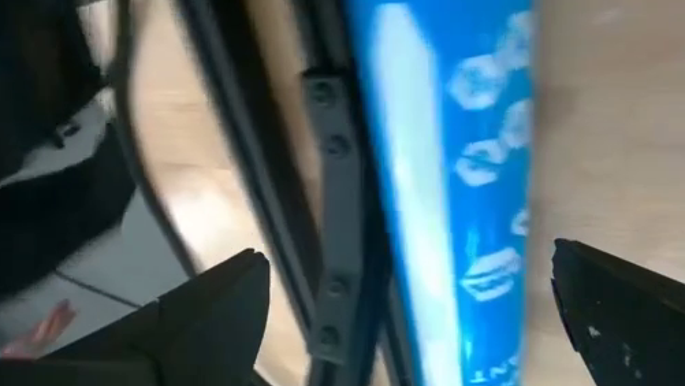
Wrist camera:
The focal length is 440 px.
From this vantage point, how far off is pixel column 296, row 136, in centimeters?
approx. 18.7 cm
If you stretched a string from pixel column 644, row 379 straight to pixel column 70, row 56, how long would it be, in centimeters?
approx. 10.2 cm
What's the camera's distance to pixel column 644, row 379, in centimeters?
approx. 7.3 cm
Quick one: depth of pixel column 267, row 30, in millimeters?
approx. 167 mm
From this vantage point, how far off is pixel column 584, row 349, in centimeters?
approx. 9.0 cm
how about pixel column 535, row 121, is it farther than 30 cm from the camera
no
